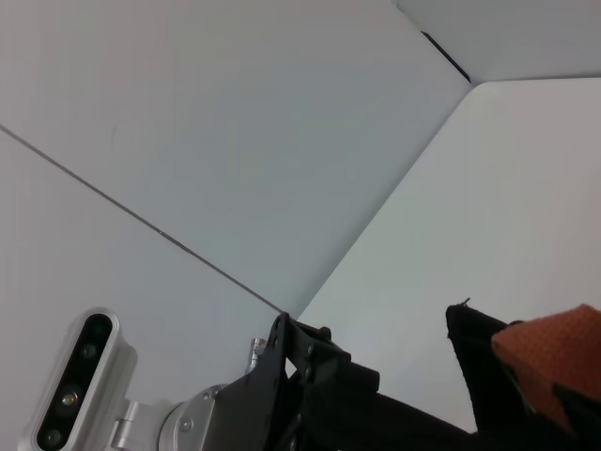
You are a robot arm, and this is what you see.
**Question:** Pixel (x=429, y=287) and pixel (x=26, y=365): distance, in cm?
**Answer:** around 47 centimeters

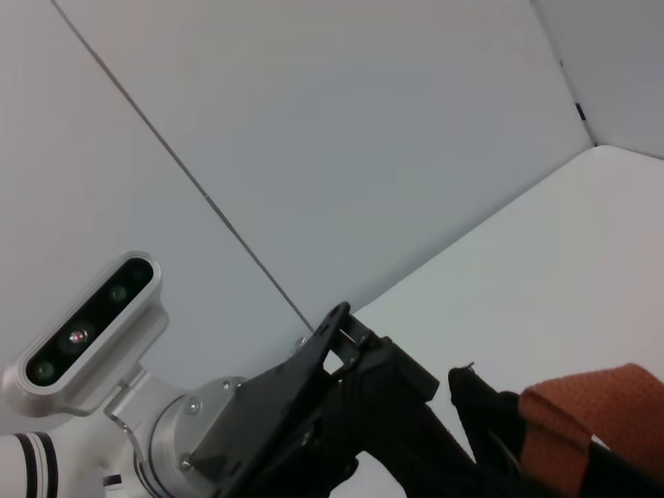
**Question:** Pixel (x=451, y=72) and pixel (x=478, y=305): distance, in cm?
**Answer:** around 26 centimeters

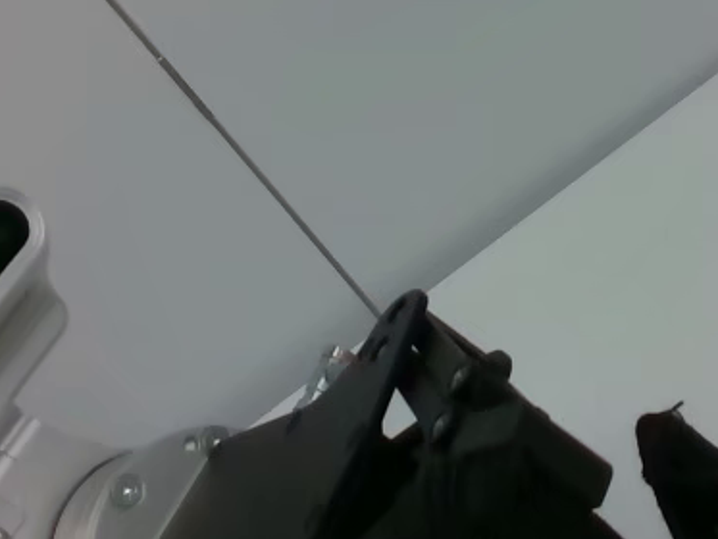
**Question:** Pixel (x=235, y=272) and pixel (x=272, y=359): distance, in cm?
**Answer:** around 7 centimeters

